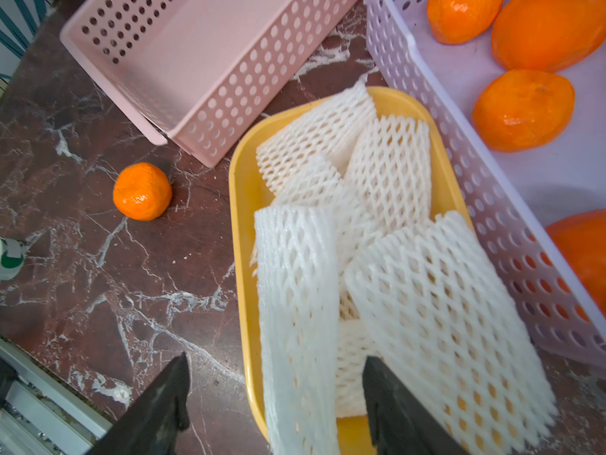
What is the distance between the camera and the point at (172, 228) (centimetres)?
28.9 centimetres

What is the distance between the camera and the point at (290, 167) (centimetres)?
20.9 centimetres

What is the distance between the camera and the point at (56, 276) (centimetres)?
29.9 centimetres

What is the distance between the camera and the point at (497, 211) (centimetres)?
19.0 centimetres

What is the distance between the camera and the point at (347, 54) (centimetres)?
30.4 centimetres

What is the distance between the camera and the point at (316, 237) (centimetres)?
13.4 centimetres

